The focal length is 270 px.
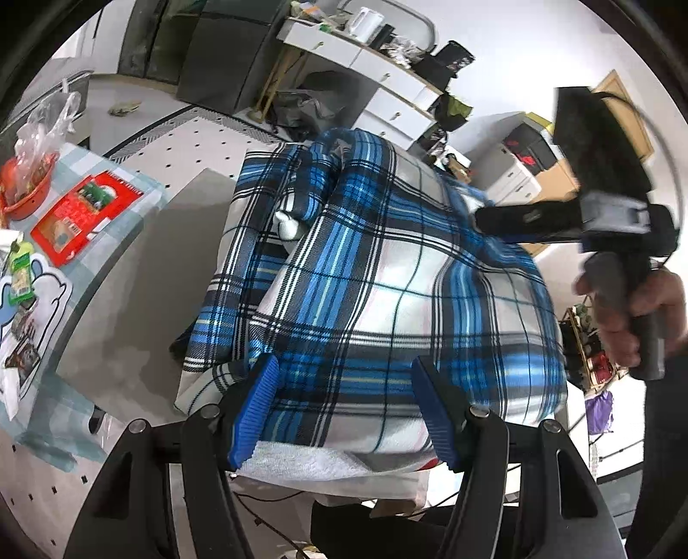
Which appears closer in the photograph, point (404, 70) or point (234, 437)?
point (234, 437)

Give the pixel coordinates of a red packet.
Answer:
[82,215]

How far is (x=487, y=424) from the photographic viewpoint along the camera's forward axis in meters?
0.062

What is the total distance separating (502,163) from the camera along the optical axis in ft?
3.878

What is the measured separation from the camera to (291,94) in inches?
42.72

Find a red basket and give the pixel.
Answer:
(26, 189)

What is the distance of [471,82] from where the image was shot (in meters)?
1.070

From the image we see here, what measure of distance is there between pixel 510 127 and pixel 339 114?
112.7 centimetres

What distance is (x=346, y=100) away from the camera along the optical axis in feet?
3.575

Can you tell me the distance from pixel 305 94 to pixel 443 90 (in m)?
0.704

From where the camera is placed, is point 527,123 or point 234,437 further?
point 527,123

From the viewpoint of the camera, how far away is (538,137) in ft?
3.220

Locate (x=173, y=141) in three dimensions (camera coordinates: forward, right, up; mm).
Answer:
(755, -649, 592)

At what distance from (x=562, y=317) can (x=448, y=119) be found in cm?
167.9

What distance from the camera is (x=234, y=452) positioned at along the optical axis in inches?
2.26

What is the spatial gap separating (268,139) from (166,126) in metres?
0.489

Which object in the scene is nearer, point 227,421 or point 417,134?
point 227,421

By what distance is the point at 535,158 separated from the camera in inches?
42.40

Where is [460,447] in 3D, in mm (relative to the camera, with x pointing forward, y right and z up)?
(60, 33, -43)
